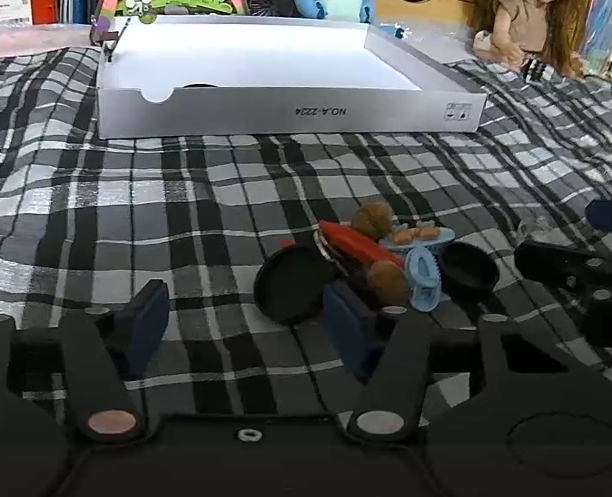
greater camera distance (pixel (416, 242), pixel (10, 2)): pixel (10, 2)
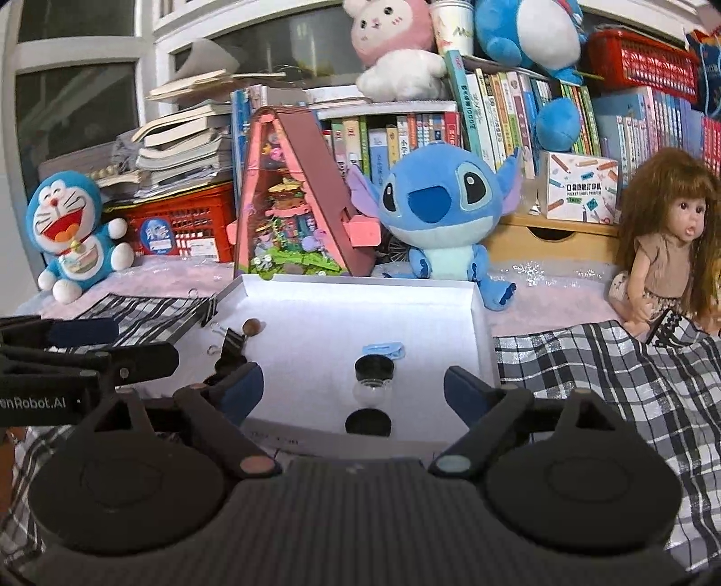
greater camera distance (pixel (182, 77), pixel (548, 166)): pixel (182, 77)
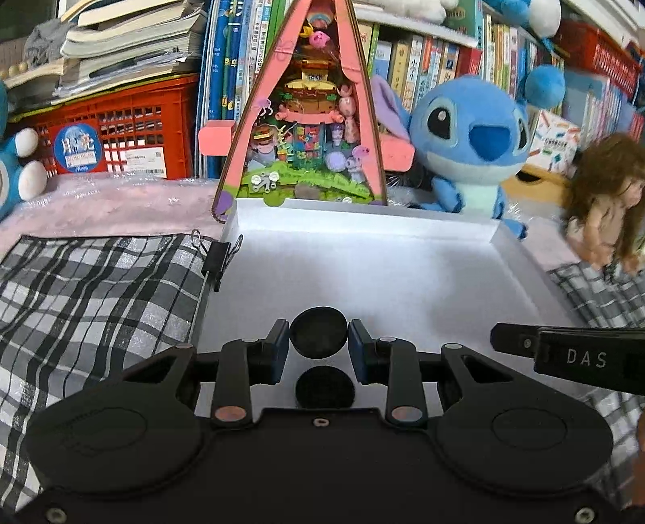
greater camera distance (pixel (477, 196), pixel (130, 255)): pixel (477, 196)
